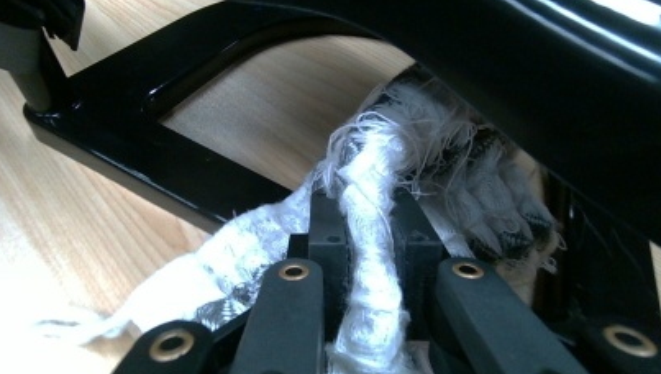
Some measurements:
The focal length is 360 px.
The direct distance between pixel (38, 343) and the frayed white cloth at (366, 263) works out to 106 mm.
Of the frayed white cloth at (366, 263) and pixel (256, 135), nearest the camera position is the frayed white cloth at (366, 263).
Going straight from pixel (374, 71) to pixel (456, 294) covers 192 mm.
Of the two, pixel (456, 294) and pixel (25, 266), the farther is pixel (25, 266).
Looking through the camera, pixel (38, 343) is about 108 mm away.
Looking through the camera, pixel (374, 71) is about 230 mm away.
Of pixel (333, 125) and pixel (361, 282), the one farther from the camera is pixel (333, 125).
